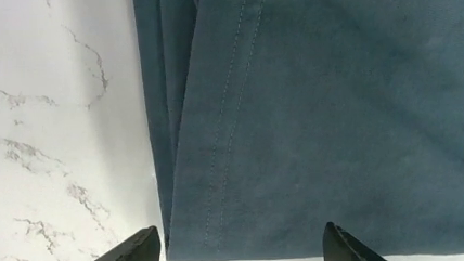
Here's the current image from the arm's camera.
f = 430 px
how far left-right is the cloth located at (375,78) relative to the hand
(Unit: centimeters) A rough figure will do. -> 5 centimeters right
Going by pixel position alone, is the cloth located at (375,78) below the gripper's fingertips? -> no
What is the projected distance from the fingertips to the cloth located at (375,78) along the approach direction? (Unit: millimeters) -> approximately 58 millimeters
